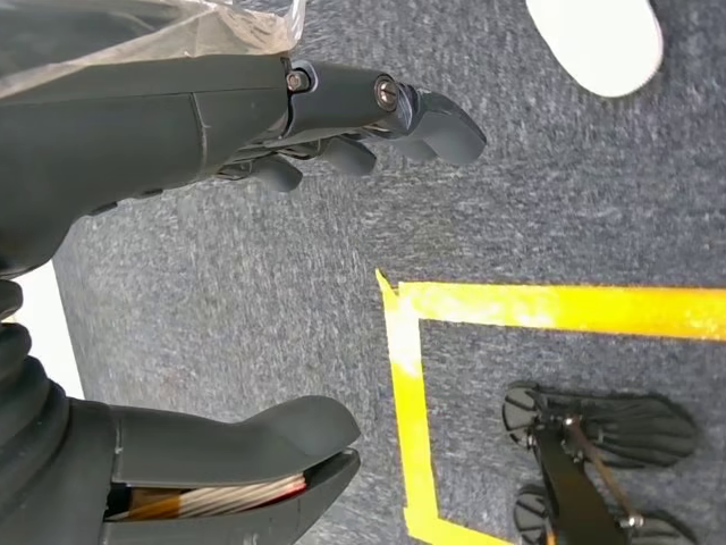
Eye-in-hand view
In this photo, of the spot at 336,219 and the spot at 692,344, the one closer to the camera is the spot at 692,344.
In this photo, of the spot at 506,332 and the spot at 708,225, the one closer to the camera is the spot at 708,225.
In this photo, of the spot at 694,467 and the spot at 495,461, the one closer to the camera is the spot at 694,467.
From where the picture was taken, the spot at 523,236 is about 69 cm away.
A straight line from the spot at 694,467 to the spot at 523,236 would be 37 cm long.
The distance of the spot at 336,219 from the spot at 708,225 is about 55 cm.
